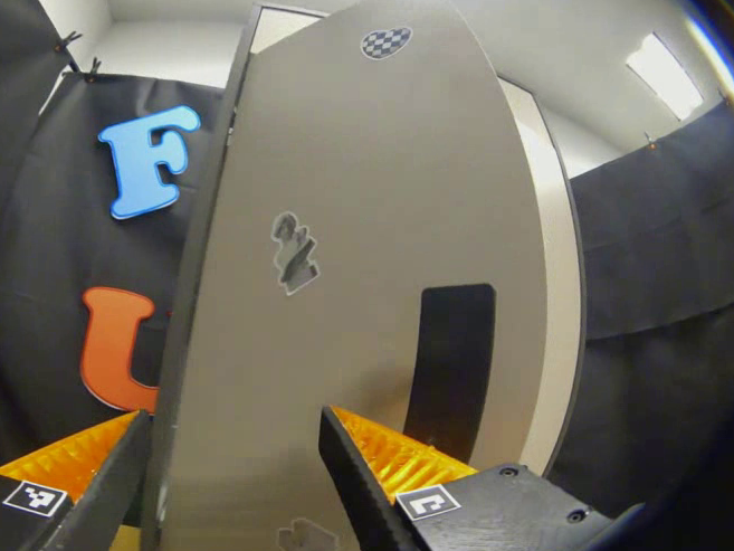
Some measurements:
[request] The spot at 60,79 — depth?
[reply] Approximately 0.603 meters.
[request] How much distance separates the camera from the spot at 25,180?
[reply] Approximately 0.519 meters.
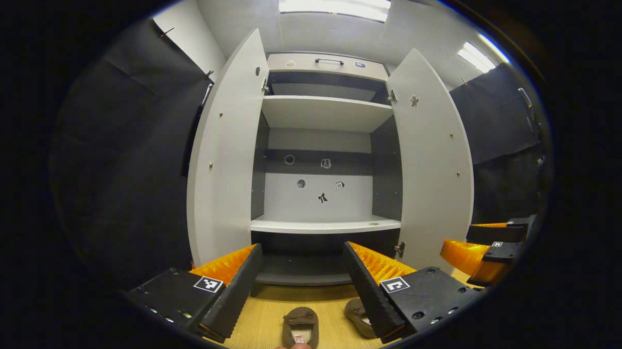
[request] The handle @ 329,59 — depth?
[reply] Approximately 0.507 meters.
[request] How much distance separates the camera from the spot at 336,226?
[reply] Approximately 0.453 meters.
